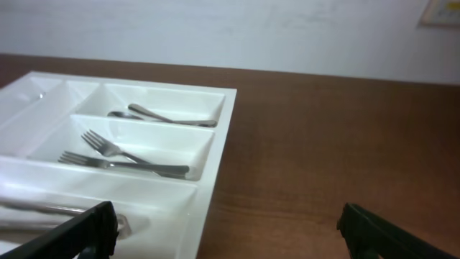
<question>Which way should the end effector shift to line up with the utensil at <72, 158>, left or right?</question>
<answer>For the utensil at <72, 158>, it's left.</answer>
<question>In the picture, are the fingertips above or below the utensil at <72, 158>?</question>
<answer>In the picture, the fingertips are below the utensil at <72, 158>.</answer>
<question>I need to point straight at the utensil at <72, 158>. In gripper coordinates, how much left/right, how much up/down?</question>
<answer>Shift 9.5 inches left and 4.7 inches down.</answer>
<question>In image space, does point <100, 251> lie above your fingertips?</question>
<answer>No.</answer>
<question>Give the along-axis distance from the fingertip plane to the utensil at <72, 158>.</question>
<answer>Close to 9.1 inches.</answer>
